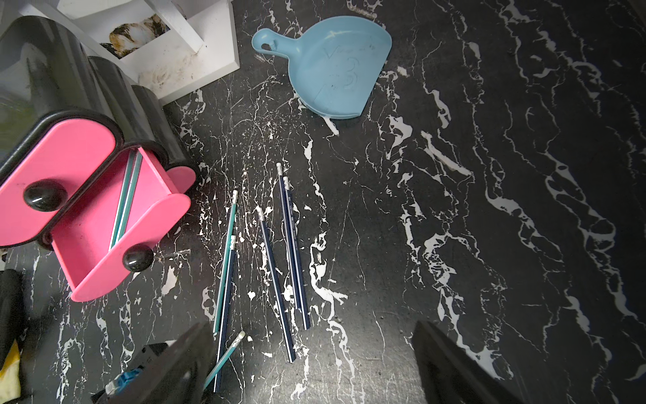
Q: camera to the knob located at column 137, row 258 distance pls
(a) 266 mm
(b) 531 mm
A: (a)
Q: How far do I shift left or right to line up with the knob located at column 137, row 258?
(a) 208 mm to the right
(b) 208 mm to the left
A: (b)
